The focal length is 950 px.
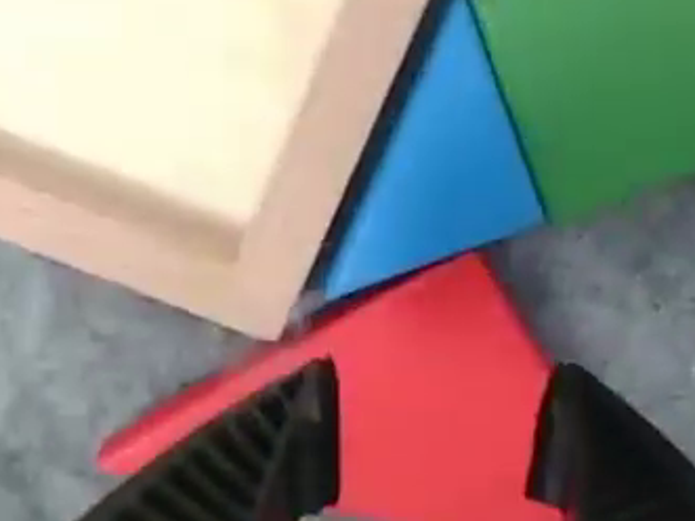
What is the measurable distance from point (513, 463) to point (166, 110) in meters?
0.08

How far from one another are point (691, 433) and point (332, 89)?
8.5cm

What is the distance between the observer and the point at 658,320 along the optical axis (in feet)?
0.50

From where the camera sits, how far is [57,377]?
6.35 inches

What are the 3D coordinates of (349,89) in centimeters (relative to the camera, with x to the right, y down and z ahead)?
(0.0, -2.3, 12.9)

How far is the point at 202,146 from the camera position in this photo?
0.14 meters

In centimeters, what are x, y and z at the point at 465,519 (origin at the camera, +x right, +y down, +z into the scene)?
(2.0, 4.3, 16.0)

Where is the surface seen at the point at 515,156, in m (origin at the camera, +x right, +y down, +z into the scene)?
(0.024, -0.015, 0.133)

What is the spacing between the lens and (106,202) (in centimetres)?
14.3

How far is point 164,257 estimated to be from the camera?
5.56 inches

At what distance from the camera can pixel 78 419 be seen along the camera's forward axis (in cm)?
16.4

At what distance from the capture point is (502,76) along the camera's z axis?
0.13 metres

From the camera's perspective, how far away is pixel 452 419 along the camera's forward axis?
152 millimetres

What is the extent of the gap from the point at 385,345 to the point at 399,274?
0.037 feet

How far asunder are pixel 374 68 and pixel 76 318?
0.215ft

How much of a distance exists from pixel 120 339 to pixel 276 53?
0.181 ft

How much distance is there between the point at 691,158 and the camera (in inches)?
5.24
